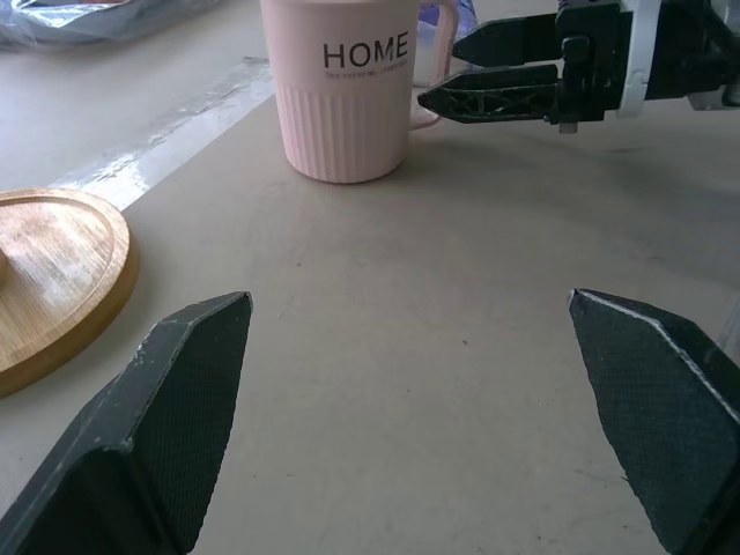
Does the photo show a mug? Yes.
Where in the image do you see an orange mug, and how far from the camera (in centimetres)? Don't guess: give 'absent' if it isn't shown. absent
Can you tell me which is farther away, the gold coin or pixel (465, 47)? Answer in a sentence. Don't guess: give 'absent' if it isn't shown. absent
